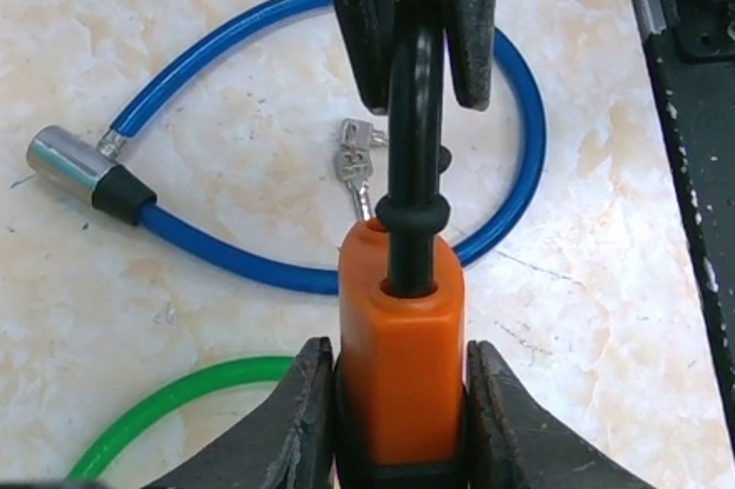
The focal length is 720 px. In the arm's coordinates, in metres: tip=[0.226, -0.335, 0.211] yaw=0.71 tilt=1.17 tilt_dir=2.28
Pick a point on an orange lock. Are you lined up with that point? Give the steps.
Orange lock: pixel (401, 334)
Where the gripper would land, going straight down: (406, 362)
Error right in the image ≈ 0.000 m
Error up in the image ≈ -0.005 m (measured parallel to the ground, though from here the point appears above the landing spot)
Image right, in the arm's axes = (cos(yaw), sin(yaw)) = (cos(0.71), sin(0.71)) = (0.758, 0.652)
Image up, in the arm's axes = (-sin(yaw), cos(yaw)) = (-0.652, 0.758)
Move = error right * image right + error up * image up = 0.000 * (0.758, 0.652) + (-0.005) * (-0.652, 0.758) = (0.003, -0.004) m
Target = tip + move = (0.226, -0.335) + (0.003, -0.004) = (0.229, -0.339) m
Distance to move = sqrt(0.003^2 + (-0.004)^2) = 0.005 m
Lined up (within 0.02 m)? 0.005 < 0.02, so yes
